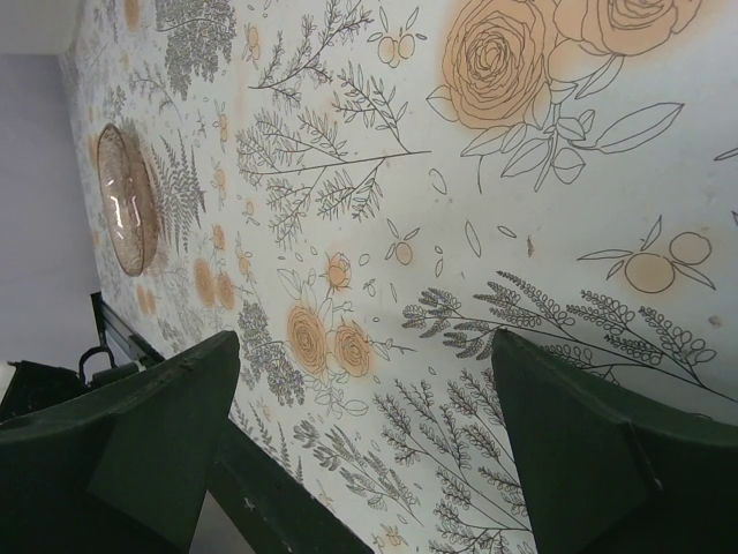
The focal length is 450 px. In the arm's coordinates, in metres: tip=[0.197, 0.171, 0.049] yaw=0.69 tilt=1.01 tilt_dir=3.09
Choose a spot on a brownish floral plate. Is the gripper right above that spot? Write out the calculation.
Brownish floral plate: at (121, 170)
Spot straight below the gripper: (443, 315)
Offset right in the picture: about -0.400 m
Offset up in the picture: about 0.050 m
Picture right, in the arm's axes = (cos(yaw), sin(yaw)) = (cos(0.69), sin(0.69)) = (0.771, 0.637)
Picture up, in the arm's axes = (-sin(yaw), cos(yaw)) = (-0.637, 0.771)
Move = offset right * picture right + offset up * picture up = -0.400 * (0.771, 0.637) + 0.050 * (-0.637, 0.771) = (-0.340, -0.216) m
Target = tip + move = (0.197, 0.171) + (-0.340, -0.216) = (-0.143, -0.045) m
Distance to move = sqrt((-0.340)^2 + (-0.216)^2) = 0.403 m
Lined up (within 0.02 m)? 0.403 >= 0.02, so no
